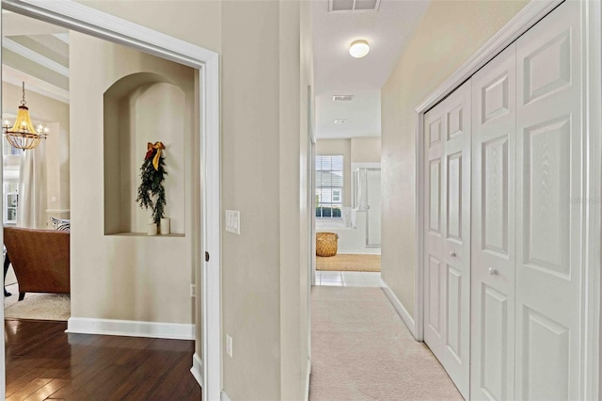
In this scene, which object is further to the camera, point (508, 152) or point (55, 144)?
point (55, 144)

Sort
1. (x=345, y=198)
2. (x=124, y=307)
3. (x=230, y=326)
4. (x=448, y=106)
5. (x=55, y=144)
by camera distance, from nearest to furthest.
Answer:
1. (x=230, y=326)
2. (x=448, y=106)
3. (x=124, y=307)
4. (x=55, y=144)
5. (x=345, y=198)

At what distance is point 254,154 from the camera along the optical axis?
160 centimetres

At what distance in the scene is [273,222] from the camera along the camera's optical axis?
1471mm

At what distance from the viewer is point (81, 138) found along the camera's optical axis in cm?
290

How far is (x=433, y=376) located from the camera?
227 centimetres

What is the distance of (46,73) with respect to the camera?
4645 mm

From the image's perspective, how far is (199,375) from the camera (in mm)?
2213

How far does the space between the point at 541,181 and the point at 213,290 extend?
1705 mm

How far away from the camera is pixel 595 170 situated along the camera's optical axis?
1078mm

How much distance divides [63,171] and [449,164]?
6.85 m

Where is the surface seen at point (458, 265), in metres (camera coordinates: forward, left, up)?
(2.14, -1.06, -0.44)

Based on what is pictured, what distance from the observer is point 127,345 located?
8.80 ft

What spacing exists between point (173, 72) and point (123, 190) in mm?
1238

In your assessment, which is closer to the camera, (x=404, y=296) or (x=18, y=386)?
(x=18, y=386)

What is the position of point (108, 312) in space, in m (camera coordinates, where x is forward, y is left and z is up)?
(2.90, 1.74, -1.02)

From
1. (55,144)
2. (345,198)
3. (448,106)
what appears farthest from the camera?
(345,198)

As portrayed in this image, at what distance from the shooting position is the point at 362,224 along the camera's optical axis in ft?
23.5

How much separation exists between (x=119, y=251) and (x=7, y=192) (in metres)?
5.68

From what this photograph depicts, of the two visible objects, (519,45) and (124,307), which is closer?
(519,45)

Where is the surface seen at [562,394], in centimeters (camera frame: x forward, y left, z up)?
(123, -100, -75)

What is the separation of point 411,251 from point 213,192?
2.03m

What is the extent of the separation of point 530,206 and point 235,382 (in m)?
1.73
